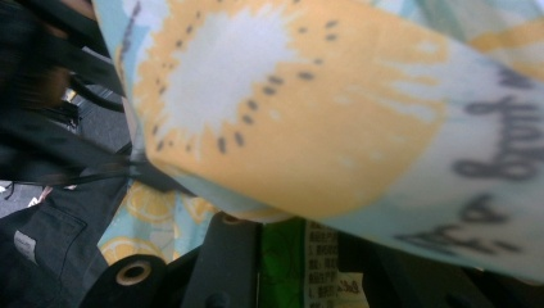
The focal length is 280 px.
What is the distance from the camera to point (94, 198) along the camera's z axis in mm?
291

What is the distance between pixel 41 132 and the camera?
126 mm

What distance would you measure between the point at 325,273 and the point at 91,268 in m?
0.252

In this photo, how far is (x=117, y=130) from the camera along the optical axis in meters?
1.410

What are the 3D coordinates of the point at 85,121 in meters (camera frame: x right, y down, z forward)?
(-1.043, -0.183, 1.552)

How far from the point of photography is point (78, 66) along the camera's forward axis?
11.0cm

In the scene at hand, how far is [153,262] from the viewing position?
0.063 meters

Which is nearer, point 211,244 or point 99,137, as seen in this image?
point 211,244

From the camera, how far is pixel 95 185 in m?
0.299

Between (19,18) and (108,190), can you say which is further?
(108,190)

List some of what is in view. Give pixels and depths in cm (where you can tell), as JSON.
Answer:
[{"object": "green packet", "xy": [282, 272], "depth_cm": 7.2}, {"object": "cloth", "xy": [308, 116]}]

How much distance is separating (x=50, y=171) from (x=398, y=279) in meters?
0.143

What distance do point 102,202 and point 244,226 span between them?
27.1cm

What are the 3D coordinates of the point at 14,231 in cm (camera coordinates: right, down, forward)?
(-27.2, 8.3, 29.4)

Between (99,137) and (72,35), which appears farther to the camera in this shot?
(99,137)

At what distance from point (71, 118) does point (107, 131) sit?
0.313m

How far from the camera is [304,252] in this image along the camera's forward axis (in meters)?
0.072

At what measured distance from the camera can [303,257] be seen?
2.85 inches
